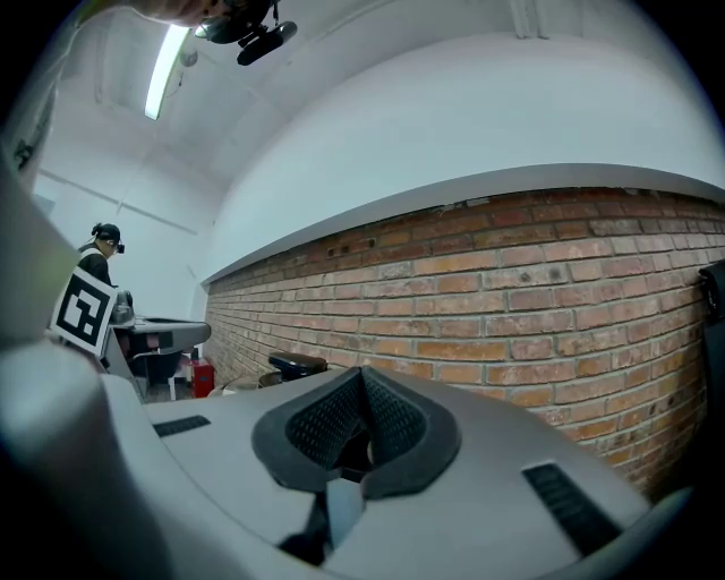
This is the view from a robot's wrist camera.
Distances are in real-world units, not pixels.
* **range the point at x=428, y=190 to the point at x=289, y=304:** 736 mm
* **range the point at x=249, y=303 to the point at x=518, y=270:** 1370 mm
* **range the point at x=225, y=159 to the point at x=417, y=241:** 3106 mm
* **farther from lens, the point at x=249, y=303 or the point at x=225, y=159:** The point at x=225, y=159
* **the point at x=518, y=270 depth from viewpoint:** 342 mm
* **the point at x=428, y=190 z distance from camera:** 398 mm
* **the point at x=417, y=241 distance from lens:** 512 mm
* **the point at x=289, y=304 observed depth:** 789 mm
